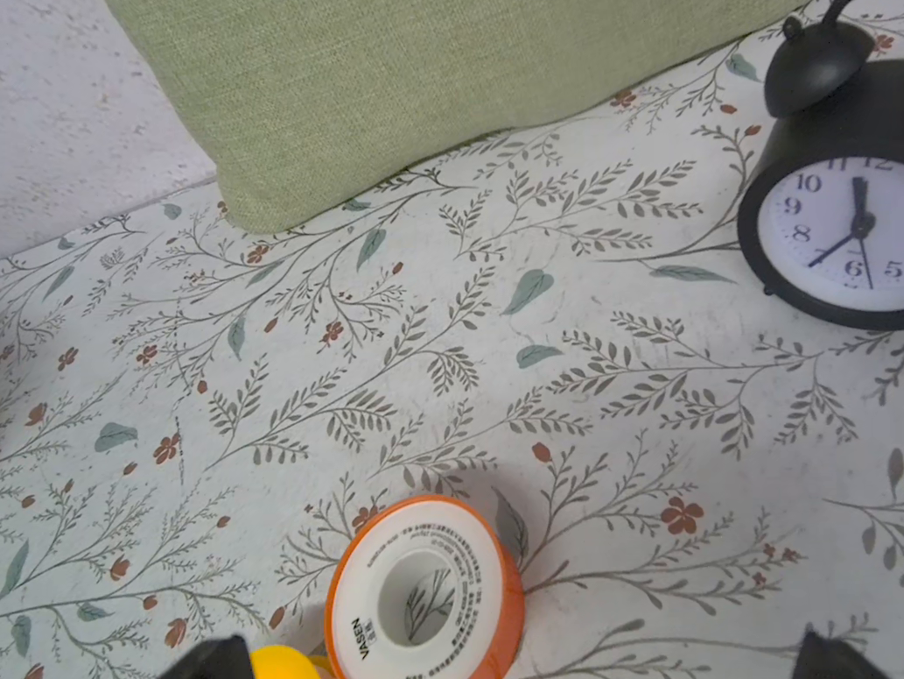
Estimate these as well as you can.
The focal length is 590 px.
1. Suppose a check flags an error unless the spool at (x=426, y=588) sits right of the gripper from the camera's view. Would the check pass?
no
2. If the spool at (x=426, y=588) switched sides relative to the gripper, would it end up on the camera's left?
no
